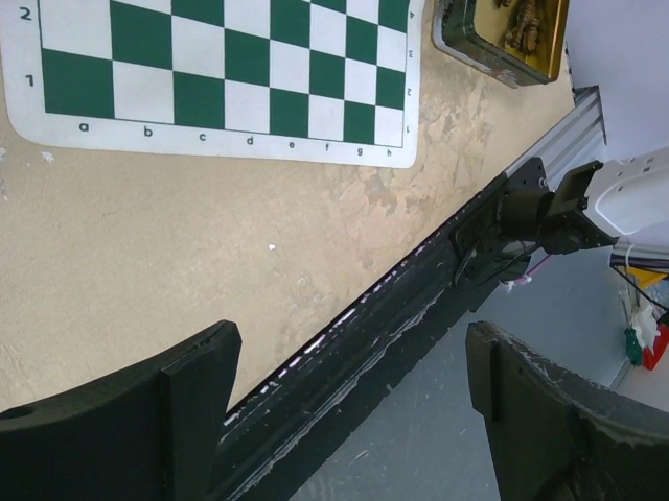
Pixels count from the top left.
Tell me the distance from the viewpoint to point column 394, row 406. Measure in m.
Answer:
0.489 metres
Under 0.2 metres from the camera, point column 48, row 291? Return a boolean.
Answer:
False
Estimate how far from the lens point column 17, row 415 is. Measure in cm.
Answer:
7.8 centimetres
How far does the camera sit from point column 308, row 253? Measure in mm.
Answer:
411 millimetres
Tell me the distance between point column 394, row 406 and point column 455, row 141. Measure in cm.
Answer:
30.6 centimetres
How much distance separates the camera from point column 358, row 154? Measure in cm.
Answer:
42.8 centimetres
